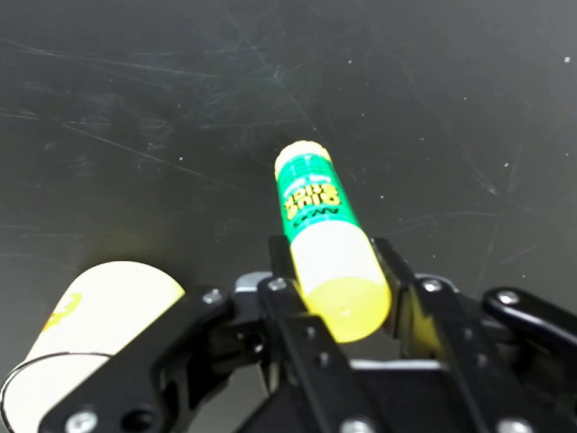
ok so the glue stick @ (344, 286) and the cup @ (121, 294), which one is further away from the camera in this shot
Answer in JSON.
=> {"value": "cup"}
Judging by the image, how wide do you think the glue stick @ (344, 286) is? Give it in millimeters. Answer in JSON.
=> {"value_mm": 28}
